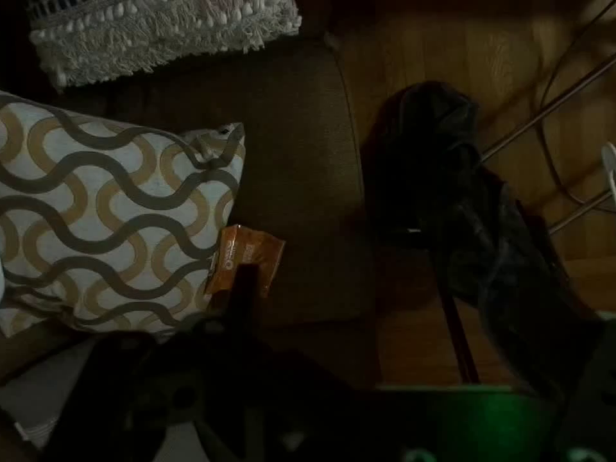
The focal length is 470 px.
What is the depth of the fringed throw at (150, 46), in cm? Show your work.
Actual size ≈ 39.1 cm
Edges: (34, 46), (264, 46)
Size in pixels = 264 − 34 = 230 px
Depth = focal length × actual size / size in pixels = 470 × 39.1 / 230 = 79.9 cm
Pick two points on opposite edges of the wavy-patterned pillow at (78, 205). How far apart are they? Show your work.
Actual size ≈ 37.8 cm
Edges: (58, 319), (95, 116)
Size in pixels = √((95 − 58)² + (319 − 116)²) = 206 px
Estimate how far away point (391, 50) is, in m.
1.187
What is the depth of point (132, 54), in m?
0.785
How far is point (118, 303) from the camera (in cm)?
83.1
